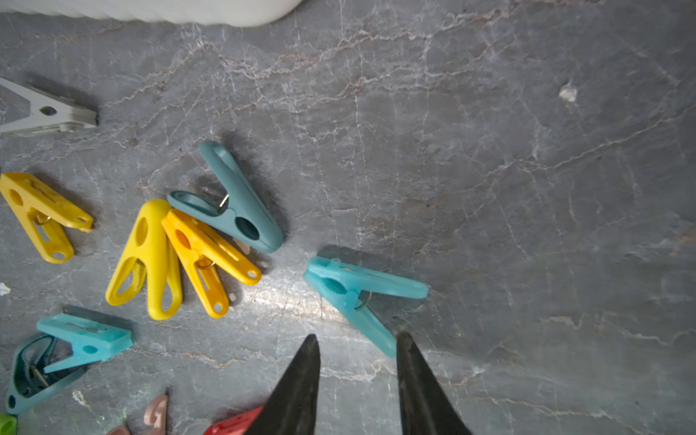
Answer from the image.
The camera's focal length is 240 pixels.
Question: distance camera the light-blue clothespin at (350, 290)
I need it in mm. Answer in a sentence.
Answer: From where the picture was taken, the light-blue clothespin at (350, 290) is about 111mm away.

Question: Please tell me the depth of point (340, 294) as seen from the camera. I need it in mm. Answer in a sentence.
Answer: The camera sees point (340, 294) at a depth of 112mm.

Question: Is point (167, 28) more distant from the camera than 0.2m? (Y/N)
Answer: N

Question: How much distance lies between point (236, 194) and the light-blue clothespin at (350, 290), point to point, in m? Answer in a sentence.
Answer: Point (236, 194) and the light-blue clothespin at (350, 290) sit about 0.066m from each other.

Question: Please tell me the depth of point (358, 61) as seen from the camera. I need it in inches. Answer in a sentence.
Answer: The camera is separated from point (358, 61) by 4.5in.

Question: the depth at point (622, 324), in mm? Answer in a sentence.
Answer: Along the camera's viewing axis, point (622, 324) is 103mm out.

